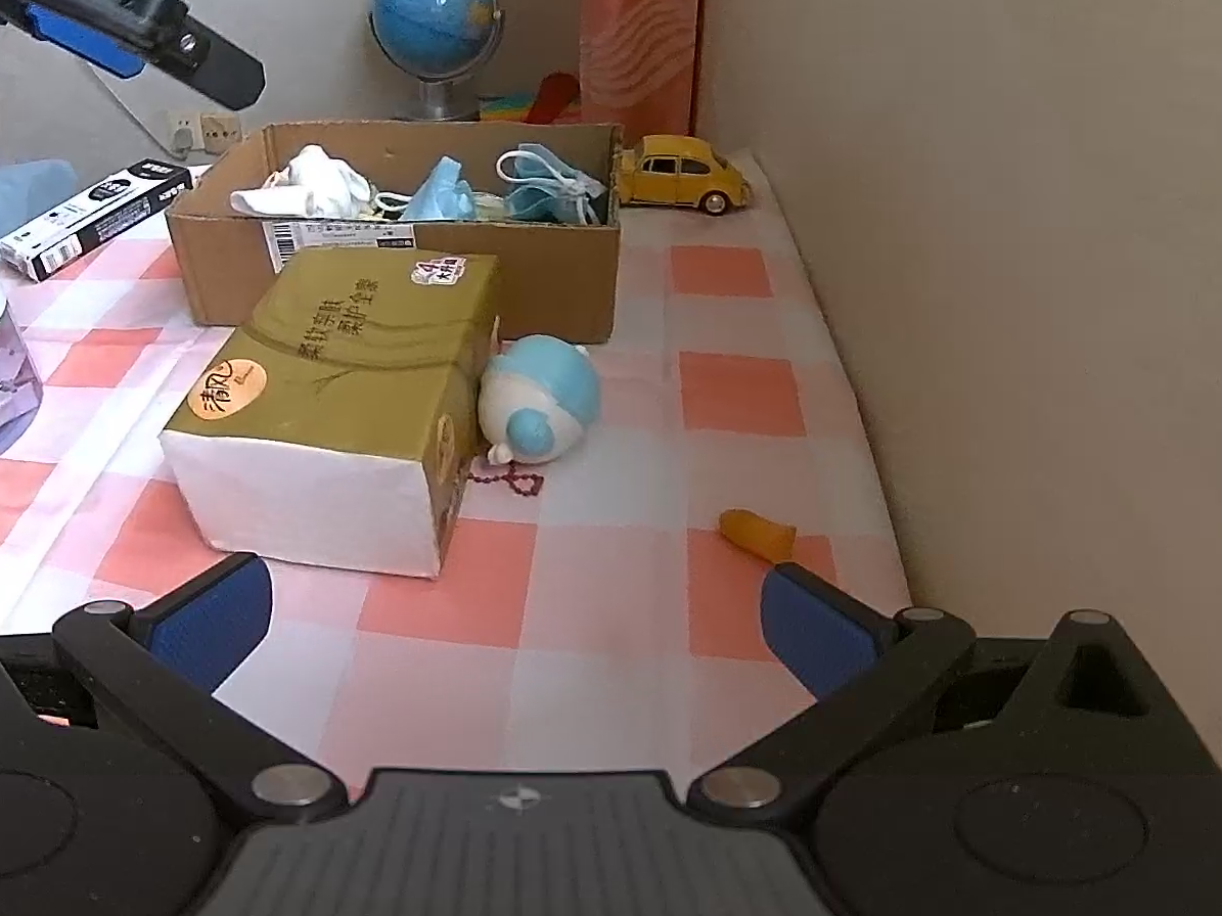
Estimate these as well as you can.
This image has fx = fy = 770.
<question>Using pixel coordinates with the origin at the top-left corner, does the globe have a smaller x value than the yellow toy car?</question>
<answer>yes</answer>
<question>If this image were rotated a full 360 degrees, on which side of the globe would the yellow toy car be, left or right?</question>
<answer>right</answer>
<question>From one position equally far from both, which of the blue plush toy or the globe would still fit entirely in the frame at a tighter zoom?</question>
<answer>the blue plush toy</answer>
<question>Is it false that the blue plush toy is bigger than the globe in real life?</question>
<answer>yes</answer>
